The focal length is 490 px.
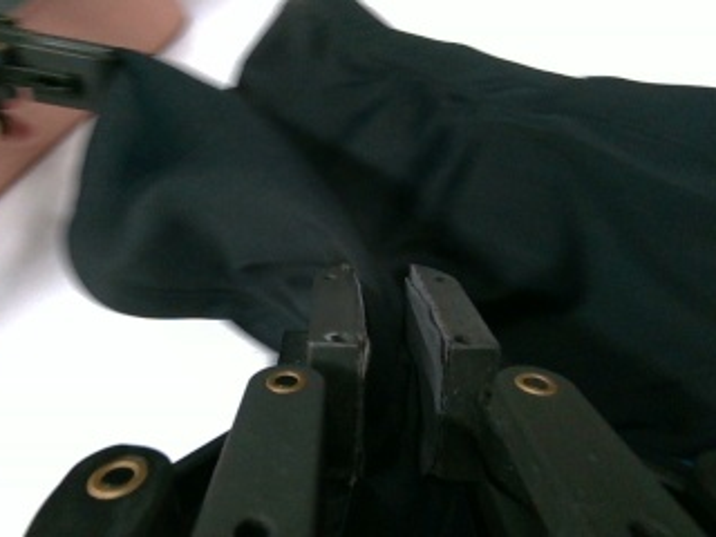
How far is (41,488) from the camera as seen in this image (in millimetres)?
195

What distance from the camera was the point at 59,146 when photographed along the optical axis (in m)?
0.333

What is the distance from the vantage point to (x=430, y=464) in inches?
3.20

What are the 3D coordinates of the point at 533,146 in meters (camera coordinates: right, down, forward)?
(0.060, -0.042, 0.171)

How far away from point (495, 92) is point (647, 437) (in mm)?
136

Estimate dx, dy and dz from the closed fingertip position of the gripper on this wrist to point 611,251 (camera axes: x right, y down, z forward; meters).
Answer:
(0.068, -0.011, 0.027)

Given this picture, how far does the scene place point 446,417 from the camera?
0.079m

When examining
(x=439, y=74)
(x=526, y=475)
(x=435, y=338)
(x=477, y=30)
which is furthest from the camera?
(x=477, y=30)

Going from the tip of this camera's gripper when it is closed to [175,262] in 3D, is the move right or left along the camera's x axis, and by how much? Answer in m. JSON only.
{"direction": "left", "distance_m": 0.070}

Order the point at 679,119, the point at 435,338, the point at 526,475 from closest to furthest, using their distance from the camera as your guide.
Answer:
the point at 526,475
the point at 435,338
the point at 679,119

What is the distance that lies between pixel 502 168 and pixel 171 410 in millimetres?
157

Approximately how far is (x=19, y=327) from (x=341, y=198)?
19.3 cm

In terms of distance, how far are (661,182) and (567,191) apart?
2.6 cm

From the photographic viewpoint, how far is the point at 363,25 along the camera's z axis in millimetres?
250

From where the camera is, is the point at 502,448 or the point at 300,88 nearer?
the point at 502,448

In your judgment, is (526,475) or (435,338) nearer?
(526,475)

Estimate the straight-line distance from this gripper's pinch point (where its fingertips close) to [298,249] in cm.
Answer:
4.9

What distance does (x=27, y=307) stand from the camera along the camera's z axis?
0.257 metres

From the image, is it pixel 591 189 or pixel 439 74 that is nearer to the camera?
pixel 591 189

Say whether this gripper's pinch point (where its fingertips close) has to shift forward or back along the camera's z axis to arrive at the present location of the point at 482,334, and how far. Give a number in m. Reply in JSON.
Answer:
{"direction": "back", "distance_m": 0.032}

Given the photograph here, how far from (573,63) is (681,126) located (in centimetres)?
7.4

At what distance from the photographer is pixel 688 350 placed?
0.115 m

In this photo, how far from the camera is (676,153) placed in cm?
14.4

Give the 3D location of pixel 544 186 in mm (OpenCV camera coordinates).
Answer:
(62, -27, 164)

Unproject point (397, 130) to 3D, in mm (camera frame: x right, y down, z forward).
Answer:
(16, -57, 204)

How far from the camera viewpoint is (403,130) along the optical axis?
0.202 metres

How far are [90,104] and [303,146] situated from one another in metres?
0.091
